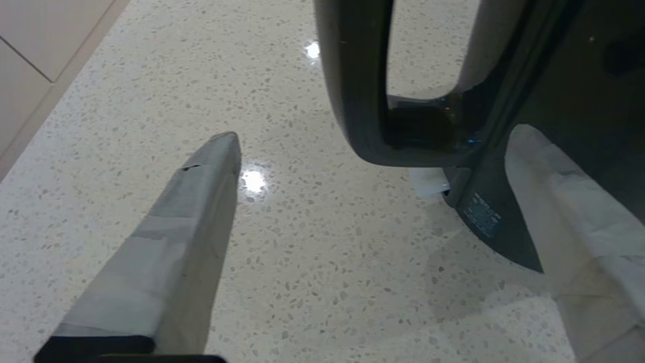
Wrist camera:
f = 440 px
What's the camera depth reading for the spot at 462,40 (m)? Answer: Approx. 0.310m.
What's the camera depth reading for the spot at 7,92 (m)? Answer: Approx. 1.252m.
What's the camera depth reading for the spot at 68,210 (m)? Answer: Approx. 0.295m.
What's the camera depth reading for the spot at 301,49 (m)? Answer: Approx. 0.326m.
